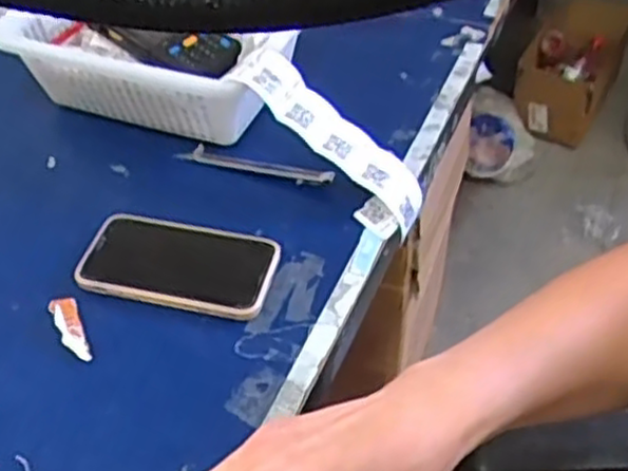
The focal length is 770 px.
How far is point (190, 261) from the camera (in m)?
0.603
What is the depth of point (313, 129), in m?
0.632
